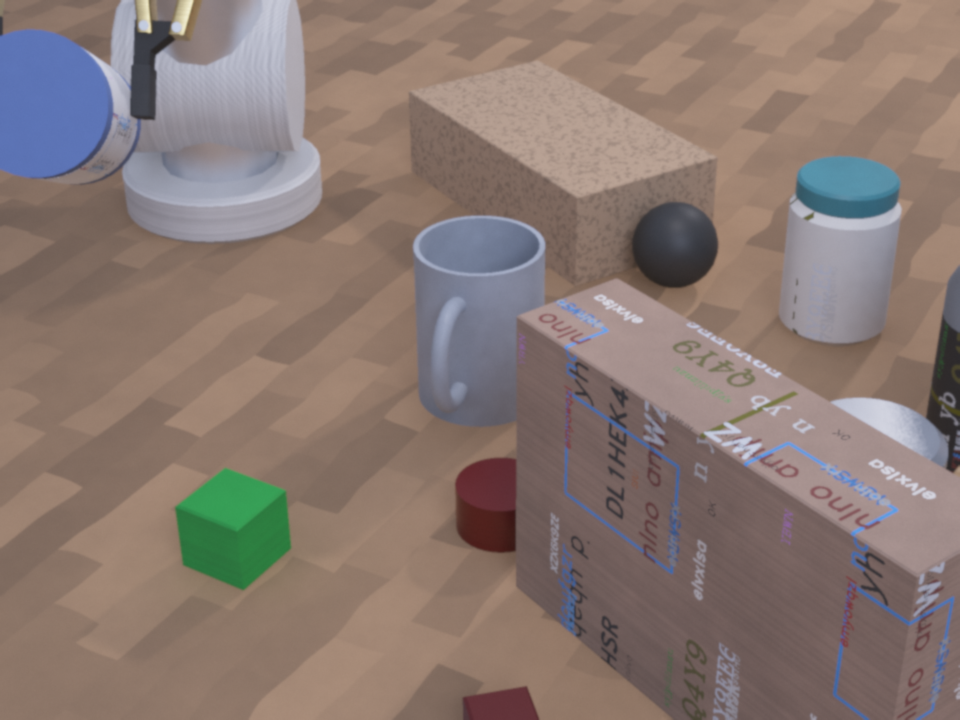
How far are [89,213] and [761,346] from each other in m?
0.503

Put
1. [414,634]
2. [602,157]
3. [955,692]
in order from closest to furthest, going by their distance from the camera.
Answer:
[955,692] → [414,634] → [602,157]

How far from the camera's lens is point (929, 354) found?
0.982 m

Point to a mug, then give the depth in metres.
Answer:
(473, 314), 0.881 metres

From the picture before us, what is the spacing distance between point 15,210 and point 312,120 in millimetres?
262

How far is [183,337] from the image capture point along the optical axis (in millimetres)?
1010

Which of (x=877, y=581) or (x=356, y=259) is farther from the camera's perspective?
(x=356, y=259)

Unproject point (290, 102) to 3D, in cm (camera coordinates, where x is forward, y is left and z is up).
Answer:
(110.0, 13.1, 17.8)

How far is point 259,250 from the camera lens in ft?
3.648

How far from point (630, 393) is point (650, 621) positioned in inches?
4.38

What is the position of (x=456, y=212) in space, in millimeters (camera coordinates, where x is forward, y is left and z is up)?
(1160, 17, 107)

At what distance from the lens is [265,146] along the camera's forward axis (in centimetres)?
111.4

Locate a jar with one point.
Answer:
[840,250]

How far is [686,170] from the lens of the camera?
3.505ft

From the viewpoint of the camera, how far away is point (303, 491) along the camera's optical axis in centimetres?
86.7

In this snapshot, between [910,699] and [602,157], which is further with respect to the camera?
[602,157]

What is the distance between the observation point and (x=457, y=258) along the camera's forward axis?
940mm

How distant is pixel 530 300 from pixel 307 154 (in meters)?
0.336

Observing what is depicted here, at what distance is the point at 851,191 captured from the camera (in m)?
0.942
